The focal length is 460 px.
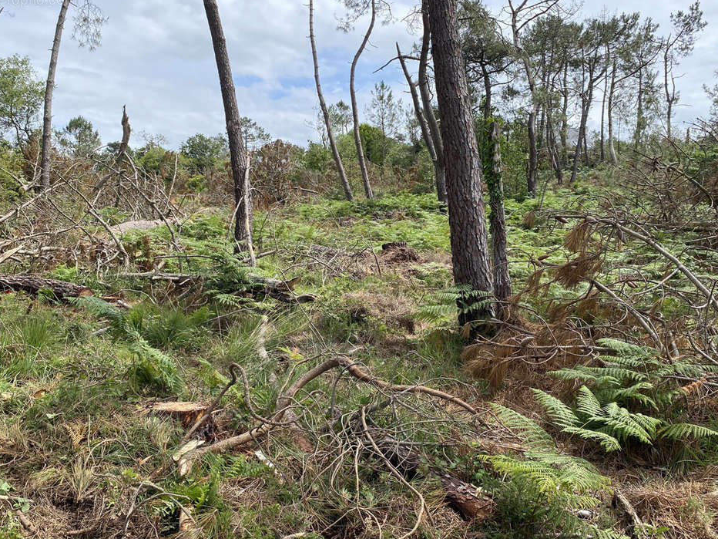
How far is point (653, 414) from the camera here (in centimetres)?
320

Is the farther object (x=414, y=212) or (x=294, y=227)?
(x=414, y=212)

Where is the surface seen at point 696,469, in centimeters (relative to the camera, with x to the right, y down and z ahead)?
(207, 123, 284)

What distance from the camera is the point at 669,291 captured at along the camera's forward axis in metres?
3.90

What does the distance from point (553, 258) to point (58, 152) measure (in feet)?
44.2

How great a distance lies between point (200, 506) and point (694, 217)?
18.2ft

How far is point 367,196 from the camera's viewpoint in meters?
17.3

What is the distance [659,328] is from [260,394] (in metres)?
3.30

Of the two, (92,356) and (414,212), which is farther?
(414,212)

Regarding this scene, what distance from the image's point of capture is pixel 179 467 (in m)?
2.49

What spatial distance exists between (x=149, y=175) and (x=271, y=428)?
565 cm

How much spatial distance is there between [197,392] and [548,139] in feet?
64.0

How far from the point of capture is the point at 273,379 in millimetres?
3476

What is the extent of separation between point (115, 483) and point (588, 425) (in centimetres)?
293

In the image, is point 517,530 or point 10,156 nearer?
point 517,530

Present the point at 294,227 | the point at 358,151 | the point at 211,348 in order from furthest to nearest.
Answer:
the point at 358,151
the point at 294,227
the point at 211,348

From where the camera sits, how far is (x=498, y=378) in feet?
12.8

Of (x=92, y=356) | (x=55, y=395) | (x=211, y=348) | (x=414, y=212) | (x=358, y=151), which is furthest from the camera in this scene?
(x=358, y=151)

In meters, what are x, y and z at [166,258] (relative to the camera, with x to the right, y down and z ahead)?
(-2.66, -0.14, 6.35)

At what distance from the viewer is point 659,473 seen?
9.39 feet

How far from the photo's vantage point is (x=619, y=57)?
28.0 meters

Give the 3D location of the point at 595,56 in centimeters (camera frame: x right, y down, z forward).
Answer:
(1383, -1240, 2766)

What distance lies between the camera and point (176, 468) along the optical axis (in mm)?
2503
